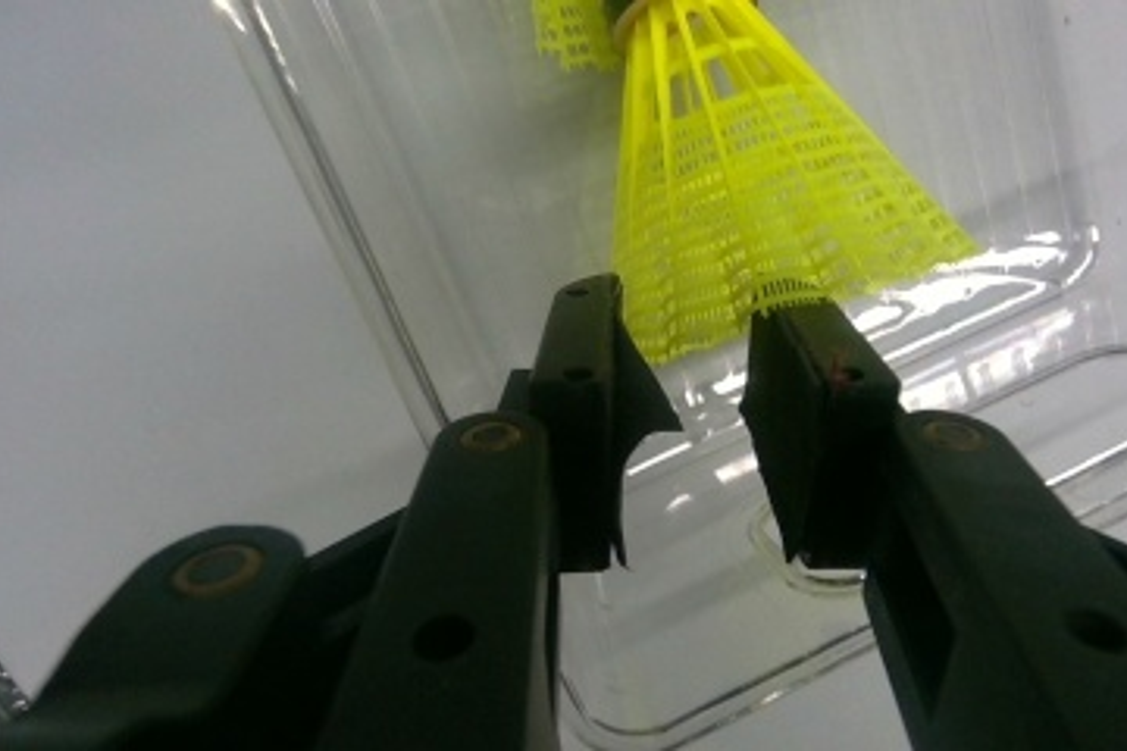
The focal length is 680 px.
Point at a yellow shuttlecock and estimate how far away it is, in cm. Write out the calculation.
Location: (574, 39)
Opposite edges: (536, 34), (608, 34)
Size in pixels = 608 - 536 = 72 px
Physical size ≈ 1.3 cm
Distance = focal length × physical size / size in pixels = 680 × 1.3 / 72 = 12.3 cm
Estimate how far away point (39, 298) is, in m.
0.122
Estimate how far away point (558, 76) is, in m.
0.134
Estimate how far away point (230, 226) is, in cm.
12.6
